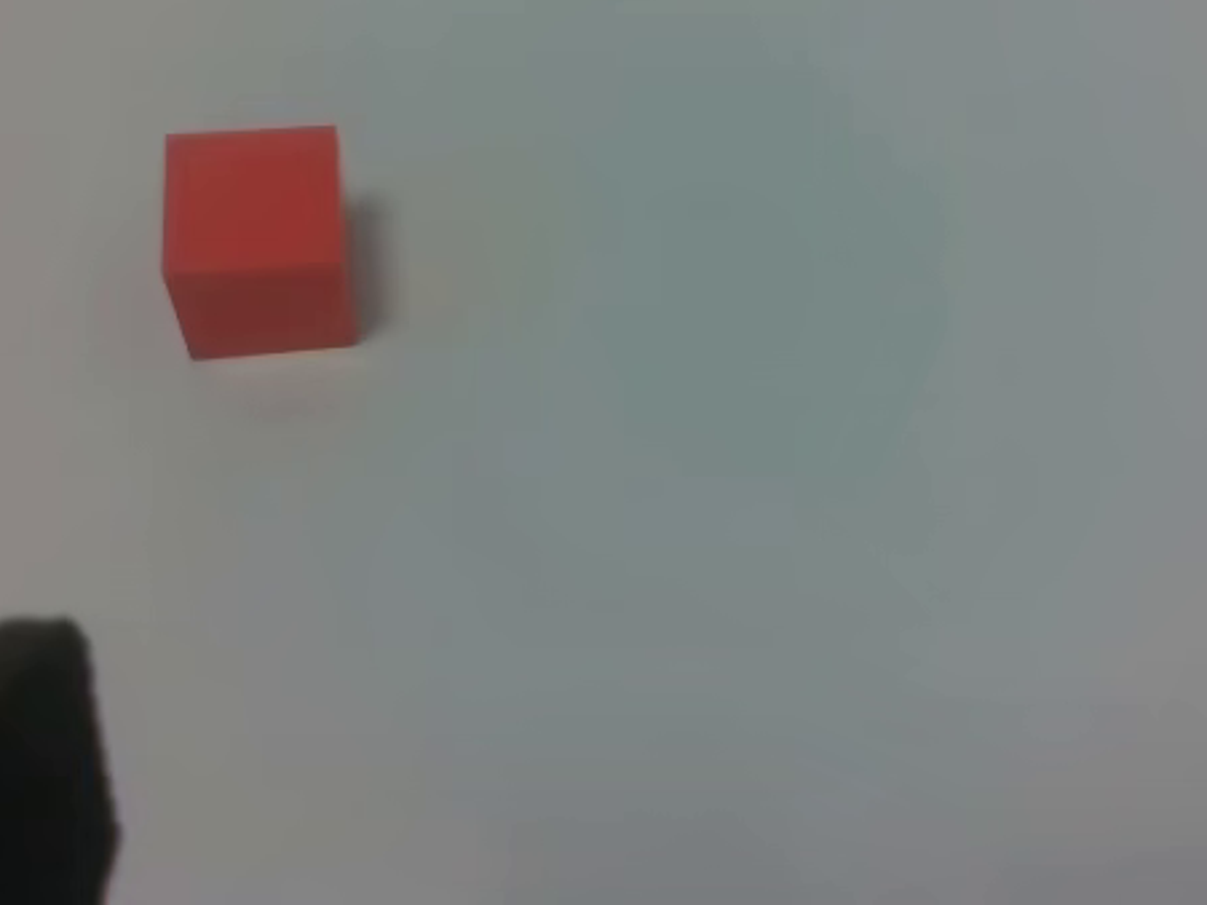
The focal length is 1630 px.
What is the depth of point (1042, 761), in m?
0.36
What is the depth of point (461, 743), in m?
0.35
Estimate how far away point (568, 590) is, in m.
0.37
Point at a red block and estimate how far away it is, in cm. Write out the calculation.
Pixel: (258, 274)
Edge pixels: (245, 131), (265, 352)
Apparent size = sqrt((265 - 245)^2 + (352 - 131)^2) = 222 px
Real size: about 5.4 cm
Distance = focal length * real size / apparent size = 1630 * 5.4 / 222 = 39.6 cm
